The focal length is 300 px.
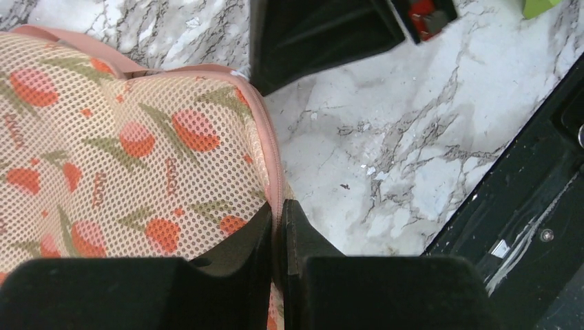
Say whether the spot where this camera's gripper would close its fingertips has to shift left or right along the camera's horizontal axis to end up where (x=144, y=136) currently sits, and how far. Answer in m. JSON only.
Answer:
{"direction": "left", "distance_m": 0.081}

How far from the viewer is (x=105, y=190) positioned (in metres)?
0.180

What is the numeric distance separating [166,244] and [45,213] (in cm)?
9.8

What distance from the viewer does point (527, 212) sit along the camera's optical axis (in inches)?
10.53

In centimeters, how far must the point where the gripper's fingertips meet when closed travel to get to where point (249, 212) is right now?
2.2

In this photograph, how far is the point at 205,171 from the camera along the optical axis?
0.534 ft

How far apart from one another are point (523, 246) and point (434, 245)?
0.276 ft

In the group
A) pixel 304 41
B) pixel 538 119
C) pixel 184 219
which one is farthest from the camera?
pixel 538 119

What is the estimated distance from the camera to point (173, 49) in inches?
9.42

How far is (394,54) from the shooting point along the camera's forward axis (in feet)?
0.831

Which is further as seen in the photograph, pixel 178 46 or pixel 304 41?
pixel 178 46

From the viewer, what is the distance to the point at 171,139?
0.548 ft

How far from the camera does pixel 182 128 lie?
163 millimetres

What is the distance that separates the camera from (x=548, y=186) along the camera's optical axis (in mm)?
268

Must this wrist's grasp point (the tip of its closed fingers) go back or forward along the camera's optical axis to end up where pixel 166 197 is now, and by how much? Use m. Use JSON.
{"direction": "forward", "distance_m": 0.021}

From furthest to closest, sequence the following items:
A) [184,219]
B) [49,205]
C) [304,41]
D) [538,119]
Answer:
[538,119] > [49,205] > [184,219] > [304,41]

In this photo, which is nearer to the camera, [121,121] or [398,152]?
[121,121]

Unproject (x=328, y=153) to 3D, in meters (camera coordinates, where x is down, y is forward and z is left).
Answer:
(-0.013, 0.252, -0.029)

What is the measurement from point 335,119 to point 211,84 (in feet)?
0.403

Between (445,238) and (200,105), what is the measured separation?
9.16 inches

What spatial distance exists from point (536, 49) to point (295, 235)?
0.301 metres

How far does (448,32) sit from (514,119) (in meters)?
0.098

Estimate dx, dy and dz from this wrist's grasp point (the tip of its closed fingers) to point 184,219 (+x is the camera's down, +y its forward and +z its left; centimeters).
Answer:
(1.0, 1.7, 5.5)

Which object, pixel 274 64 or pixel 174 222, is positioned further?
pixel 174 222

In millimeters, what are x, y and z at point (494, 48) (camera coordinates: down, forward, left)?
(-106, 260, -175)

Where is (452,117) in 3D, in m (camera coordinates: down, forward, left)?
(-0.045, 0.260, -0.138)

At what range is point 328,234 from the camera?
255mm
